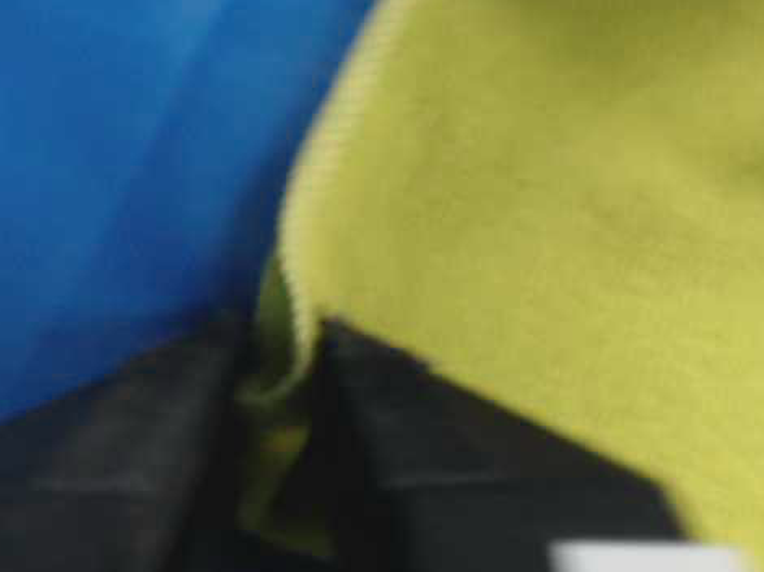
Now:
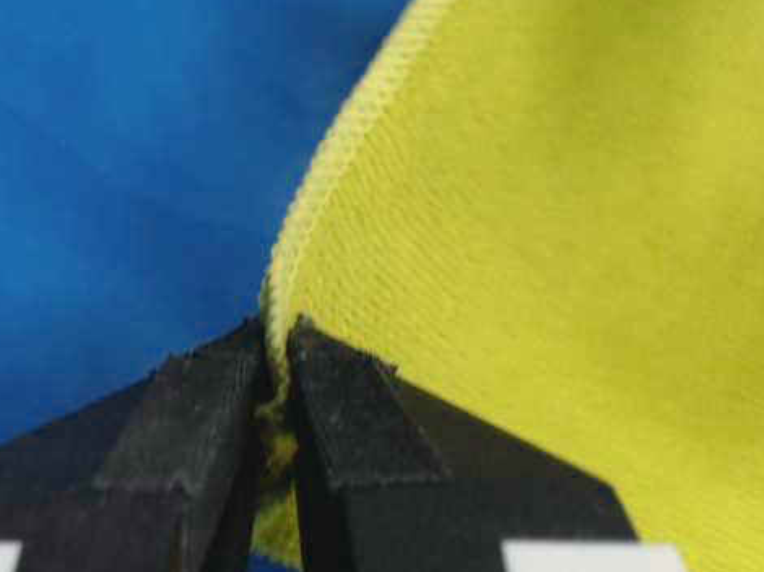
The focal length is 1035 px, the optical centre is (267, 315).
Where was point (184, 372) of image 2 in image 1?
on the gripper
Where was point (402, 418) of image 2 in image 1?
on the gripper
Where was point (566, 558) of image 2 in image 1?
on the gripper
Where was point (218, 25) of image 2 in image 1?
out of view
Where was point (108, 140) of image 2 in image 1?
out of view
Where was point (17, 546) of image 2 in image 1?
on the gripper
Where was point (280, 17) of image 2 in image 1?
out of view
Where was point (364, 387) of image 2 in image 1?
on the gripper
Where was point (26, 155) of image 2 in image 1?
out of view
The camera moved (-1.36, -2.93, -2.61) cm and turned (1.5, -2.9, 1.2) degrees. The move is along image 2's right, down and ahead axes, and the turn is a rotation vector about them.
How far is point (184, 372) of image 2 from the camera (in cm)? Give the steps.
In image 1: it moves with the camera, so can't triangulate
Depth ~ 11.2 cm
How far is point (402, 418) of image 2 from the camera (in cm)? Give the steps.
In image 1: it moves with the camera, so can't triangulate
Depth ~ 9.4 cm
